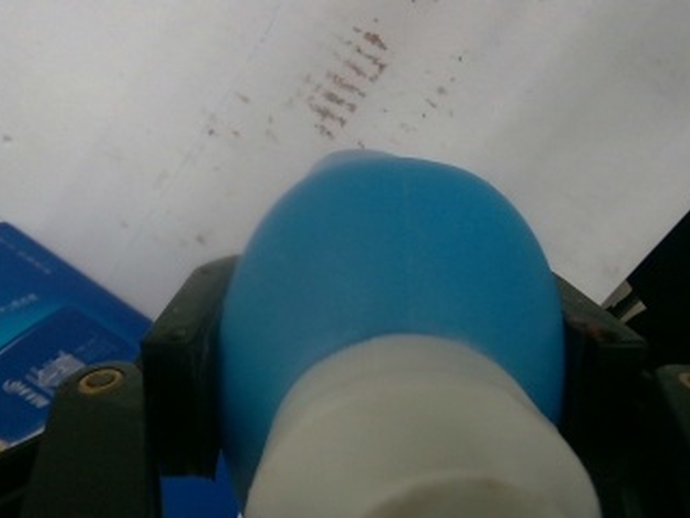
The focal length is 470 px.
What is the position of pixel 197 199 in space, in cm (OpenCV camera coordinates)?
(-10.4, -4.1, 32.3)

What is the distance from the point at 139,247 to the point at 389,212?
295 mm

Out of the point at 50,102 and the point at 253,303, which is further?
the point at 50,102

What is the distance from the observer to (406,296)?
71 mm

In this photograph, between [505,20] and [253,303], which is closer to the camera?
[253,303]

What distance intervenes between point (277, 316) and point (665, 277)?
41.8 cm

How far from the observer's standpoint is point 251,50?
304mm

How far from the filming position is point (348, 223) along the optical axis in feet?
0.251

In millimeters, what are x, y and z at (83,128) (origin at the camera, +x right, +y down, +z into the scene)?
(-180, -89, 312)

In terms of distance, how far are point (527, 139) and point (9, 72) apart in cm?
35.0

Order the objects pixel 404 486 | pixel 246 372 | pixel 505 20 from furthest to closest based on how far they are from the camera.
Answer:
pixel 505 20 → pixel 246 372 → pixel 404 486

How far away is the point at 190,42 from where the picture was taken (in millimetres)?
302

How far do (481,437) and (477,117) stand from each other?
0.294 m

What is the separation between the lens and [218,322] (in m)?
0.082

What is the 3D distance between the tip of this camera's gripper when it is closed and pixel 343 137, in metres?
0.221

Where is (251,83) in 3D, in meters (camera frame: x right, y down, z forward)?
(-0.063, -0.117, 0.308)

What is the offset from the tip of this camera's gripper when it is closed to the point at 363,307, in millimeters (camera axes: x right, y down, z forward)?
(-2, 0, -44)

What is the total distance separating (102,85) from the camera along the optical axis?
306mm

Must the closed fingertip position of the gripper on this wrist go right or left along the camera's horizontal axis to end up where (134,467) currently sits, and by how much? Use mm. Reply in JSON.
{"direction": "left", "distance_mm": 28}

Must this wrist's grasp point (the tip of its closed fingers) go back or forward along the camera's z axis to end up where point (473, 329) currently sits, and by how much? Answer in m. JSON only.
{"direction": "back", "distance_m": 0.042}

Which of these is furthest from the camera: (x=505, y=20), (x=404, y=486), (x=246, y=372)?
(x=505, y=20)

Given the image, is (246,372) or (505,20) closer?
(246,372)

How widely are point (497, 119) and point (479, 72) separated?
3.2 cm

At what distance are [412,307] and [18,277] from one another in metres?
0.303

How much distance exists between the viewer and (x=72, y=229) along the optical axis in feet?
1.067

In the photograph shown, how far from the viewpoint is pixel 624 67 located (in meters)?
0.307

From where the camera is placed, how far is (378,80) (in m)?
0.308
